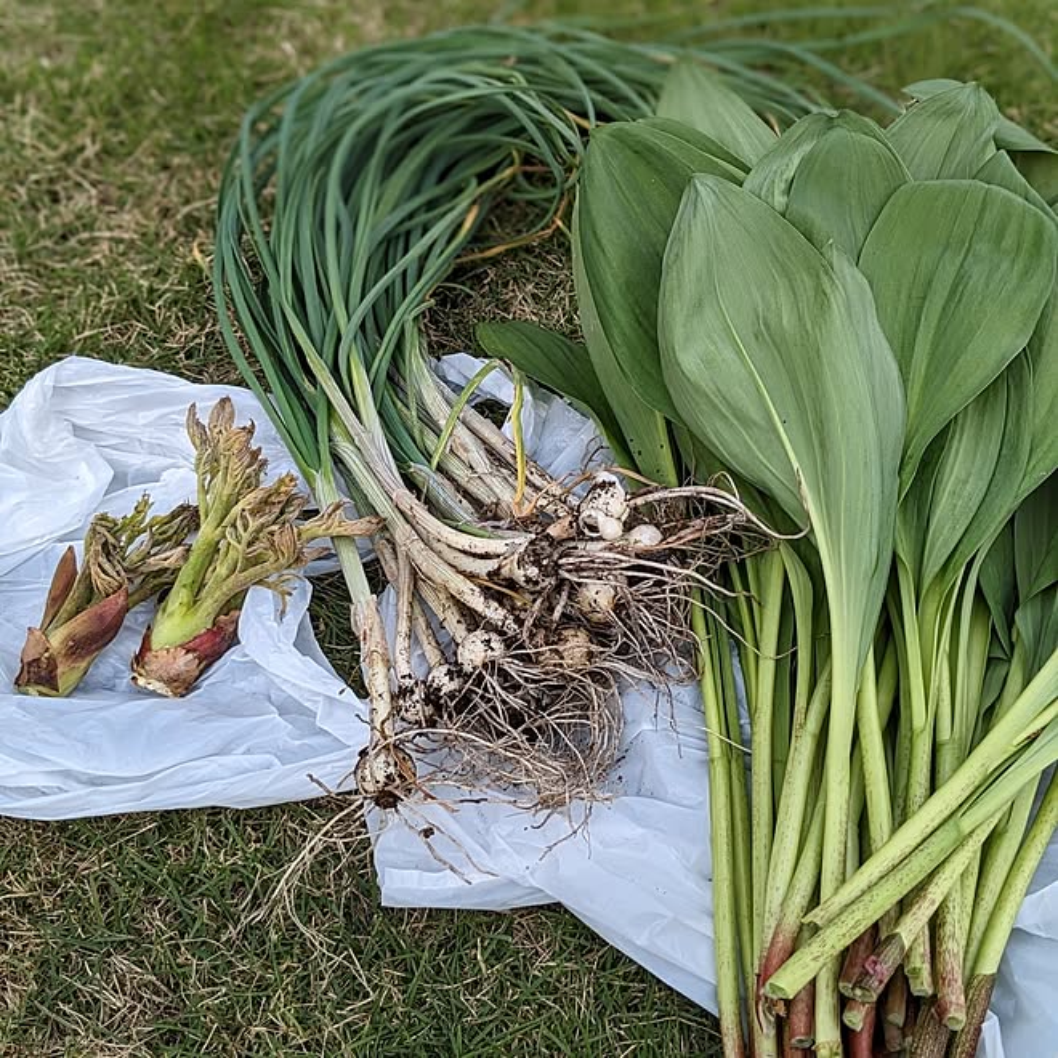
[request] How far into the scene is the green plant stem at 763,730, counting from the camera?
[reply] The depth is 0.755 meters.
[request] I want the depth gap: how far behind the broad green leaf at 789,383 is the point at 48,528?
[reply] by 0.135 meters
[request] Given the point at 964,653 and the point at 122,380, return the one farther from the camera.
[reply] The point at 122,380 is the farther one.
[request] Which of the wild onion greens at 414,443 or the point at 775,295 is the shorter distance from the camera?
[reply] Going with the point at 775,295.
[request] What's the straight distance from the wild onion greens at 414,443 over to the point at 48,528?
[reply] Around 0.165 meters, point to point.
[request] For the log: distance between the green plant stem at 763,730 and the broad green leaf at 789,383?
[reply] The distance is about 0.137 meters.
